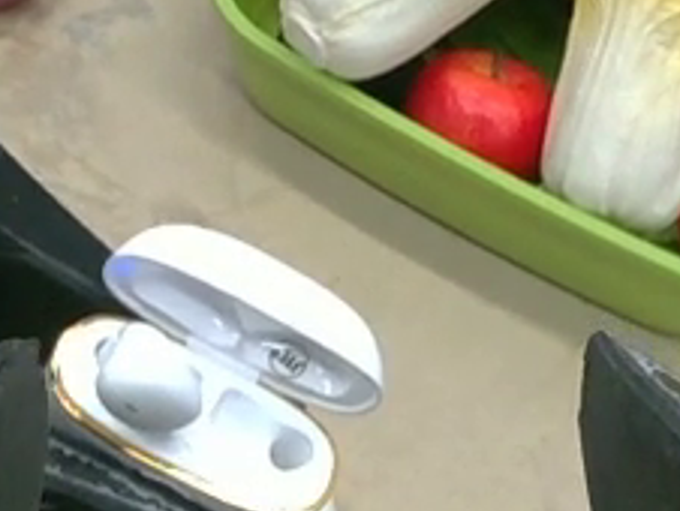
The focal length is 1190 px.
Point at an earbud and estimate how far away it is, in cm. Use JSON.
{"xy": [148, 383], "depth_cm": 19.5}
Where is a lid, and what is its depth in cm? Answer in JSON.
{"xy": [215, 293], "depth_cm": 19.8}
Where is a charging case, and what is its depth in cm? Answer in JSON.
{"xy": [281, 353], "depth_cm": 20.6}
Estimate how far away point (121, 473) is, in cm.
19.7
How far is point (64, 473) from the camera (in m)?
0.192
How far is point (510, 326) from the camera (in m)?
0.591
